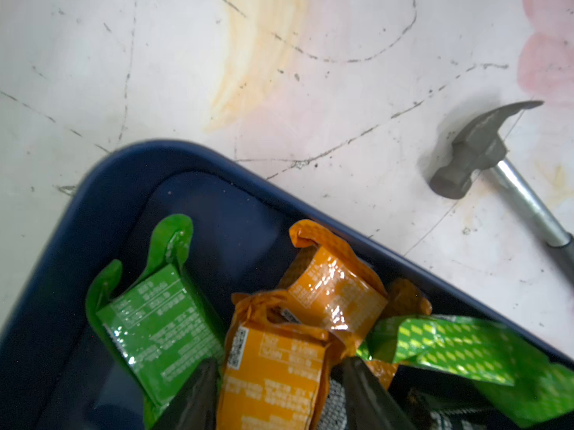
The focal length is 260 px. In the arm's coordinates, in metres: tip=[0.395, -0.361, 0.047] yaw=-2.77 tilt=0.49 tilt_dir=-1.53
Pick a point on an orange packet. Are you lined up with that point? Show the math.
Orange packet: pixel (267, 393)
Going straight down, the gripper lands at: (280, 372)
Offset right in the image ≈ -0.006 m
Offset up in the image ≈ 0.001 m
Image right, in the arm's axes = (cos(yaw), sin(yaw)) = (cos(-2.77), sin(-2.77)) = (-0.932, -0.363)
Image up, in the arm's axes = (-sin(yaw), cos(yaw)) = (0.363, -0.932)
Move = offset right * image right + offset up * image up = -0.006 * (-0.932, -0.363) + 0.001 * (0.363, -0.932) = (0.006, 0.001) m
New position = tip + move = (0.395, -0.361) + (0.006, 0.001) = (0.401, -0.360) m
Distance to move = sqrt(0.006^2 + 0.001^2) = 0.006 m
Lined up (within 0.02 m)? 0.006 < 0.02, so yes
